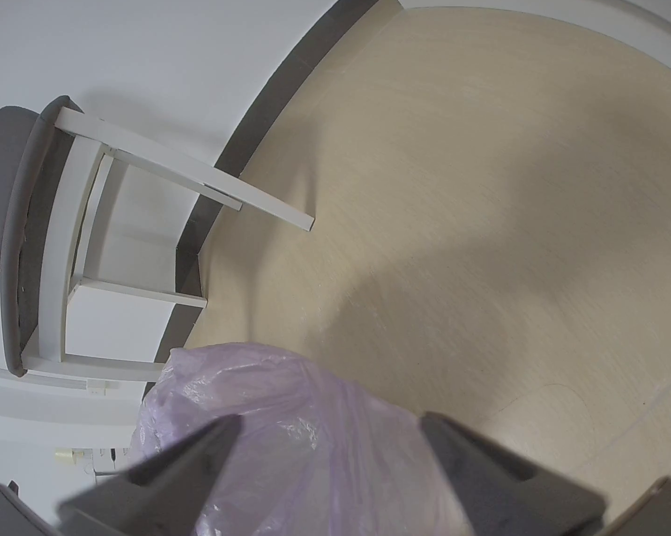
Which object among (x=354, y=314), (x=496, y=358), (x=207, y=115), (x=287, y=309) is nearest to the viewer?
(x=496, y=358)

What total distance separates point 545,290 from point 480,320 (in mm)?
73

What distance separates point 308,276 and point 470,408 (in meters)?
0.312

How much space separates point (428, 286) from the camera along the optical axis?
27.6 centimetres

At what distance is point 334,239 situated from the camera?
400mm

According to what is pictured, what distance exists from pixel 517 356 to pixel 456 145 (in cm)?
26.9

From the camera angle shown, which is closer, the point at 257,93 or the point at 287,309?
the point at 287,309

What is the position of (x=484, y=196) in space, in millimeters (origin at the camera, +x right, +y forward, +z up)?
(173, 255, 86)

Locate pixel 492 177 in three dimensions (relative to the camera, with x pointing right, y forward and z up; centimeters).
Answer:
(18.5, 25.3, 11.0)

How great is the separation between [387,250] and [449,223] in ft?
0.291

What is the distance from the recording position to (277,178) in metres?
0.595

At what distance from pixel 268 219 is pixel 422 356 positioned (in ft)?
1.523

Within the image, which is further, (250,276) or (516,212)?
(250,276)

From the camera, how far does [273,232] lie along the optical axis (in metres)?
0.537

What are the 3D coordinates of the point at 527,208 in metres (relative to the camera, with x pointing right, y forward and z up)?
(0.206, 0.220, 0.069)

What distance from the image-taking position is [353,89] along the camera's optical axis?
487 mm

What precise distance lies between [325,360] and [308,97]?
693mm

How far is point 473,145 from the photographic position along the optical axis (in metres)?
0.277

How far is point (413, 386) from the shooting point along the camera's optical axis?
0.252 m

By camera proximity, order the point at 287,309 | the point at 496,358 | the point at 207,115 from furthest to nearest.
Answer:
the point at 207,115
the point at 287,309
the point at 496,358

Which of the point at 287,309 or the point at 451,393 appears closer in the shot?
the point at 451,393

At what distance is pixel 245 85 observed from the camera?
62.0 cm

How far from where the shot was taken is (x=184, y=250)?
2.835 feet
